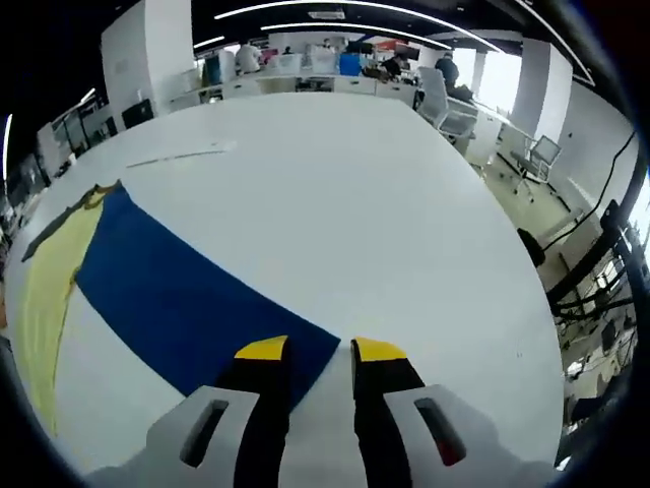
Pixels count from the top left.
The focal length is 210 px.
The photo places the spot at [255, 221] at a depth of 0.20 m.
The spot at [259, 194] and the spot at [466, 391] differ in depth, and the closer of them is the spot at [466, 391].
Along the camera's viewing axis, the spot at [261, 64] is 2.60 m out.
In this image, the spot at [333, 157] is behind the spot at [504, 283] by roughly 0.14 m.
In camera coordinates, the spot at [376, 225] has a depth of 0.20 m.
